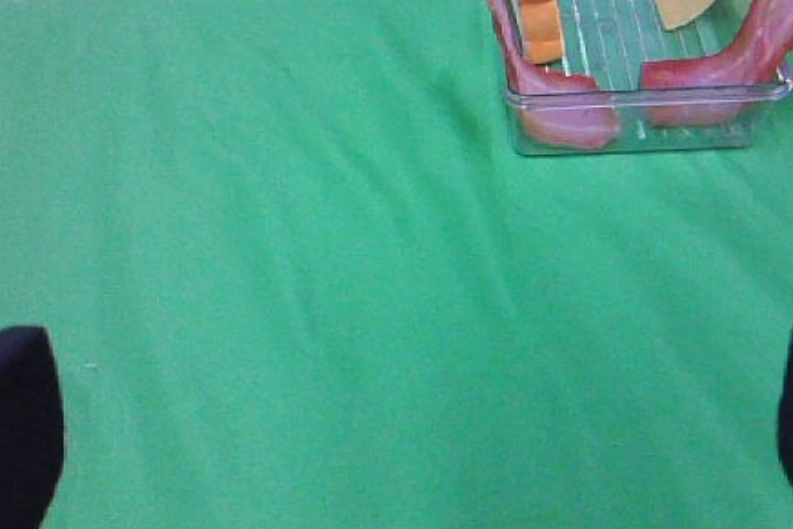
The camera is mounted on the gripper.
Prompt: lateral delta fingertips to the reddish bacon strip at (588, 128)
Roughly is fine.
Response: Right by 0.09 m

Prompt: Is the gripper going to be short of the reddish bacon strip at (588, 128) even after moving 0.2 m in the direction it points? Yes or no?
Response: Yes

